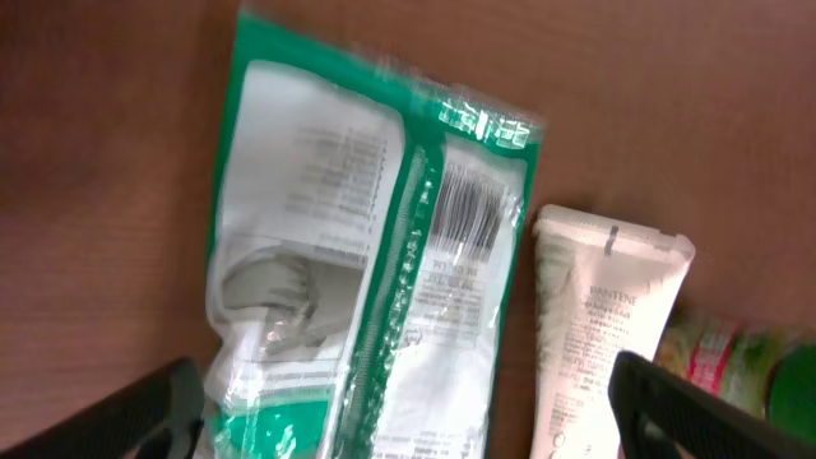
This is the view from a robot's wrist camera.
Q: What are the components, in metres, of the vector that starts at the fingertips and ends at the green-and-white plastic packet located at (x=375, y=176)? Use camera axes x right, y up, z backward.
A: (-0.012, 0.055, -0.066)
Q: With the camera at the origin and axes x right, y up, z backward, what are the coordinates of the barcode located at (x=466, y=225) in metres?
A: (0.025, 0.002, -0.182)
